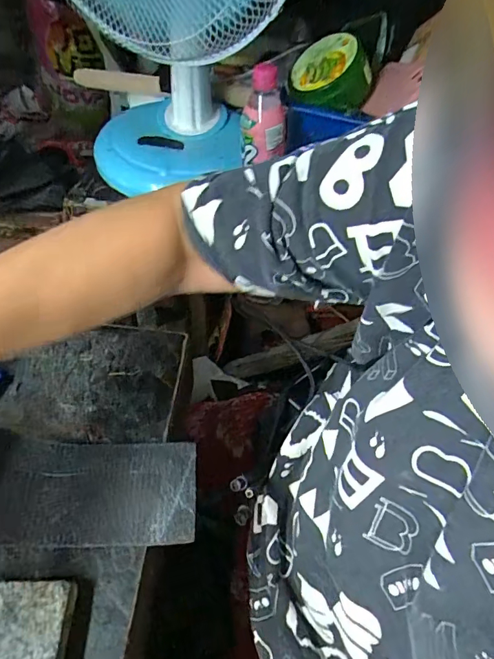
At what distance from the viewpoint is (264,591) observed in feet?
1.266

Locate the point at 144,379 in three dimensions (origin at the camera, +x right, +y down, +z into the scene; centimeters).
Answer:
(-9.3, 4.5, 40.0)

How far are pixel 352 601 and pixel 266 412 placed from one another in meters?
0.271

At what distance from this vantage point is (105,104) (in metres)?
1.895

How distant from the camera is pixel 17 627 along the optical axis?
0.270 meters

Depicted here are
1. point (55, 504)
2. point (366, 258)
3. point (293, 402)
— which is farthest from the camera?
point (293, 402)

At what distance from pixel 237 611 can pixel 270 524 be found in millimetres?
137

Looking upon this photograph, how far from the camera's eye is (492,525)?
7.81 inches

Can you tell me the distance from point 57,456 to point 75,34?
1.760 meters

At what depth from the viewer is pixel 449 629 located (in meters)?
0.213

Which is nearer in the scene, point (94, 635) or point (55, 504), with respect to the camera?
point (94, 635)

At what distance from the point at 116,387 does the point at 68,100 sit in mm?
1831

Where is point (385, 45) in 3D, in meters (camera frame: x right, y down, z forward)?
(0.204, -0.419, 0.655)

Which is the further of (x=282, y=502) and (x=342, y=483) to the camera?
(x=282, y=502)

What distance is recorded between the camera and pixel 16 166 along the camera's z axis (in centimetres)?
91.3

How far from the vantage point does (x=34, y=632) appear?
269mm

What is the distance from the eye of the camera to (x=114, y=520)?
12.72 inches

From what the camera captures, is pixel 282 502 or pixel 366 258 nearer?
pixel 366 258

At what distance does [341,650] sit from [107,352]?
0.308 meters

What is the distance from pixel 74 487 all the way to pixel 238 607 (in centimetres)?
23.6

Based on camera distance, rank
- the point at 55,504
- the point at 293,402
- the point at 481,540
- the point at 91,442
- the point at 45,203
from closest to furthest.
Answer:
the point at 481,540 < the point at 55,504 < the point at 91,442 < the point at 293,402 < the point at 45,203

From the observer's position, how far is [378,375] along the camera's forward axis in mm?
292

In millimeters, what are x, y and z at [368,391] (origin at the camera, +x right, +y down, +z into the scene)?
(83, 42, 301)
